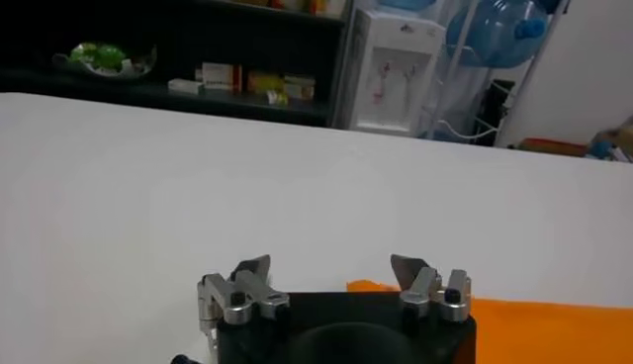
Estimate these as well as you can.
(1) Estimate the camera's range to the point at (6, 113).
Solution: 37.6 cm
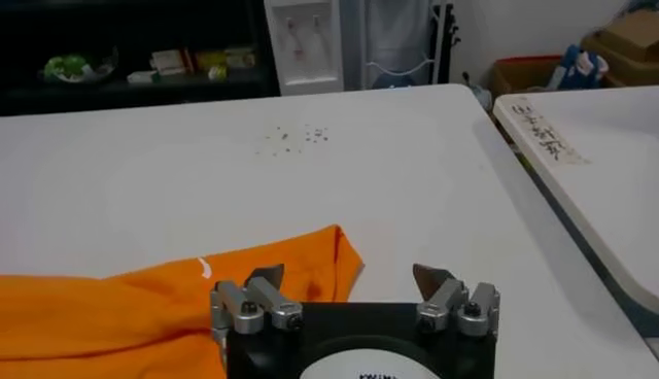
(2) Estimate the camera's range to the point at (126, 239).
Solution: 41.1 cm
